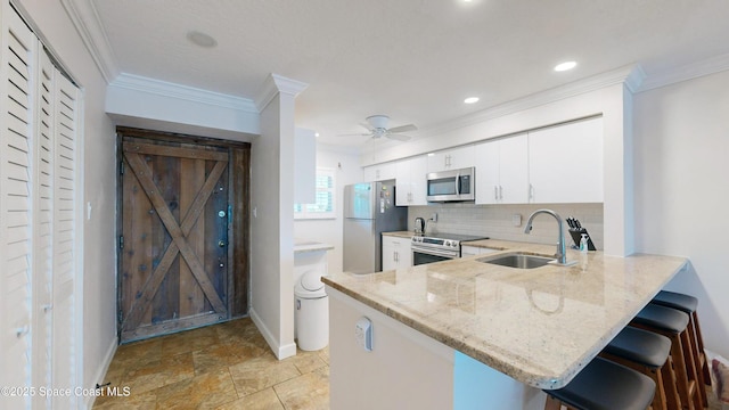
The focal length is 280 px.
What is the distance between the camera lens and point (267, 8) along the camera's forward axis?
1590 mm

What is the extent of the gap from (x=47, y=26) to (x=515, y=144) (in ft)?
11.7

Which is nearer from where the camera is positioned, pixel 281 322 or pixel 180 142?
pixel 281 322

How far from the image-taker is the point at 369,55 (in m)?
2.08

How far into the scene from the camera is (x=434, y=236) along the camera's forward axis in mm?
3920

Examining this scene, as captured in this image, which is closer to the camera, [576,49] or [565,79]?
[576,49]

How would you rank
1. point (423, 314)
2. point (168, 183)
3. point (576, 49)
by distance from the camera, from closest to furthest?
1. point (423, 314)
2. point (576, 49)
3. point (168, 183)

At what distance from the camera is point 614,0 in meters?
1.52

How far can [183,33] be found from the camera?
72.2 inches

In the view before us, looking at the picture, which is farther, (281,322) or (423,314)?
(281,322)

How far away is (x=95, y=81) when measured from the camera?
2021mm

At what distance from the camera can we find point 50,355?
1.35 meters

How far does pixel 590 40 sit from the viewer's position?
1.89 metres

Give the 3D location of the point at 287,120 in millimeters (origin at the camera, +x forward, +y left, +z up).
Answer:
(2502, 684, 755)

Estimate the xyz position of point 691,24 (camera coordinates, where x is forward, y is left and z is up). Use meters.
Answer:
(1.72, -2.01, 1.11)

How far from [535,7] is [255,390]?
306 centimetres

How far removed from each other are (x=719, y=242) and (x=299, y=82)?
356 centimetres

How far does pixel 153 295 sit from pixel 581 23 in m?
4.28

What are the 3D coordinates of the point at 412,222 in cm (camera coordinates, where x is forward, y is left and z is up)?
(484, -83, -30)

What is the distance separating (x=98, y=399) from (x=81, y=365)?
47 cm

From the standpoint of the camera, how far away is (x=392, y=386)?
1.12 meters

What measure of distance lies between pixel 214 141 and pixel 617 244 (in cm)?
405

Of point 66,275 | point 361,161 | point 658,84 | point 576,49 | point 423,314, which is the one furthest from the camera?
point 361,161
